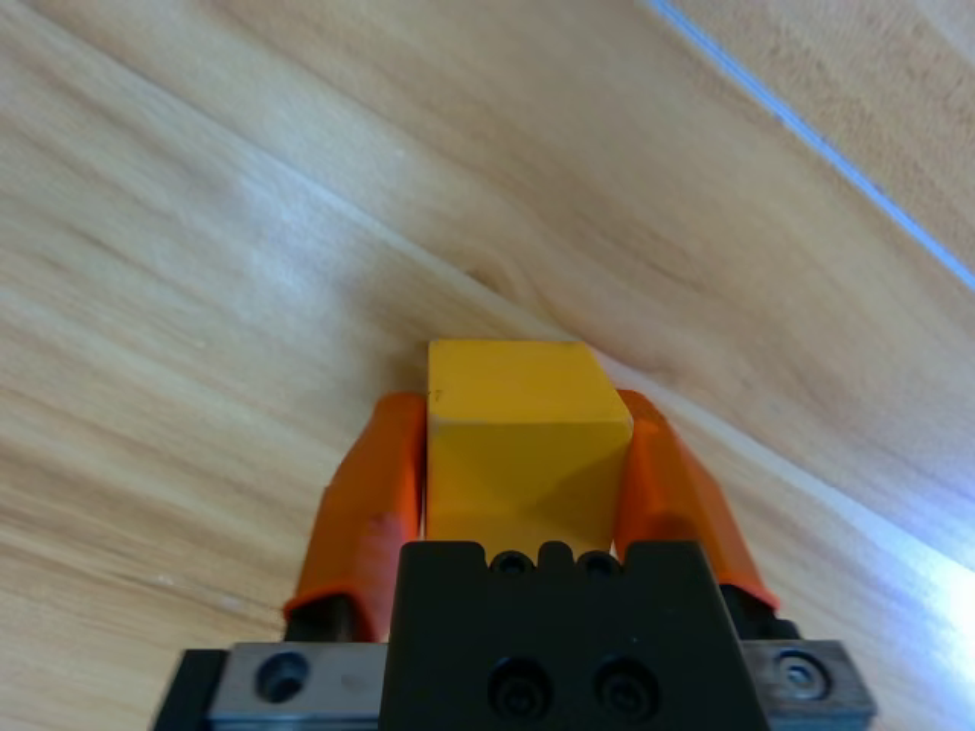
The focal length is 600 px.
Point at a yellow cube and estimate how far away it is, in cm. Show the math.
Position in the image: (529, 419)
Edges: (428, 448), (625, 452)
Apparent size = sqrt((625 - 428)**2 + (452 - 448)**2) = 197 px
True size ~ 3.9 cm
Depth = focal length * true size / apparent size = 600 * 3.9 / 197 = 11.9 cm
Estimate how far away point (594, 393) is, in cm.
12.4
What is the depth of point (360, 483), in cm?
10.8
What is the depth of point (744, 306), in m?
0.147
